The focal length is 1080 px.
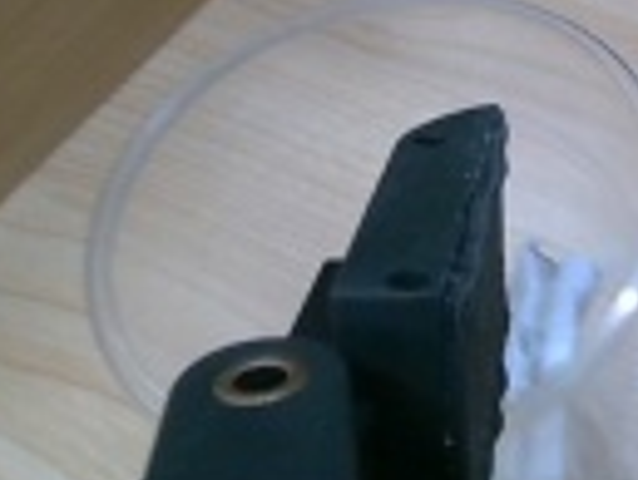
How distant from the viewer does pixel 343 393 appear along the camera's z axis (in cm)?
6.8

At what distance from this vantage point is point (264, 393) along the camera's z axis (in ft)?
0.233

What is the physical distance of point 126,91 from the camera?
293 mm

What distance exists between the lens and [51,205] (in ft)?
0.906

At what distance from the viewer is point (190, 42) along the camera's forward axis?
29.9cm

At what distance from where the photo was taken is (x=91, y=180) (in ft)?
0.908

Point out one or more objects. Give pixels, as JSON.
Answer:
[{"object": "cup", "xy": [279, 165]}]
